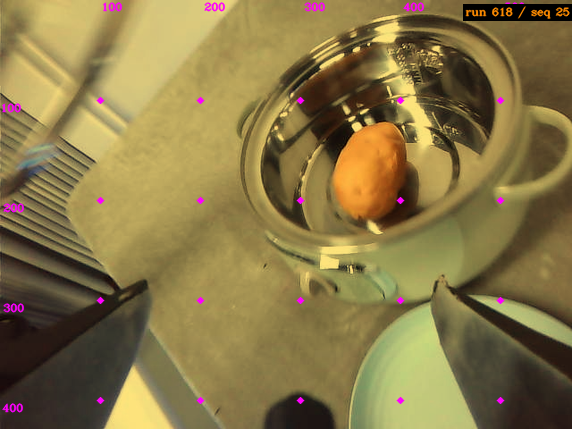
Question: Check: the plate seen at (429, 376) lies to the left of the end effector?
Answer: Nope.

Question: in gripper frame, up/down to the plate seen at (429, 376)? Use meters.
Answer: 0.179 metres down.

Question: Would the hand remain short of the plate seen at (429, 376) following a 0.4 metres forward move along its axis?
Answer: Nope.

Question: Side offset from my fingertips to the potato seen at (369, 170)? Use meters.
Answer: 0.066 metres right.

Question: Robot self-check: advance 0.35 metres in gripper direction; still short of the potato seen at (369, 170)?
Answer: Nope.

